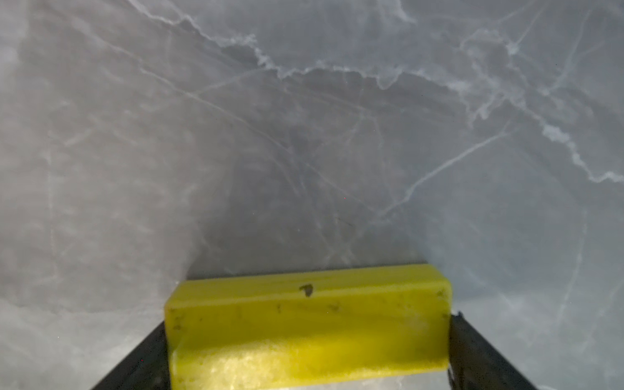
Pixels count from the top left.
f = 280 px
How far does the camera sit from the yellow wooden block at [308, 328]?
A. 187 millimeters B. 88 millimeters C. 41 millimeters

B

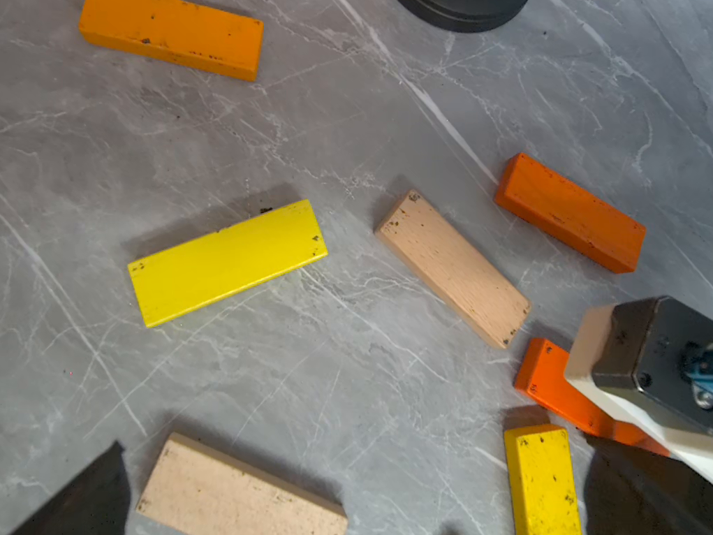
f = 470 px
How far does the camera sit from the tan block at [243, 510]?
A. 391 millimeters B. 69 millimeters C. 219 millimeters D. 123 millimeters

C

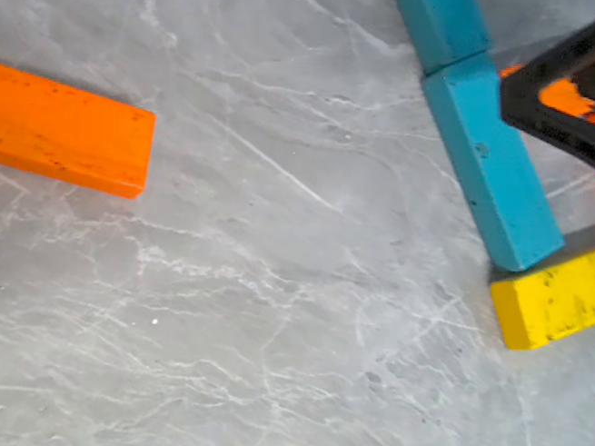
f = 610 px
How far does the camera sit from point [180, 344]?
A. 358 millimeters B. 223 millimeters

B

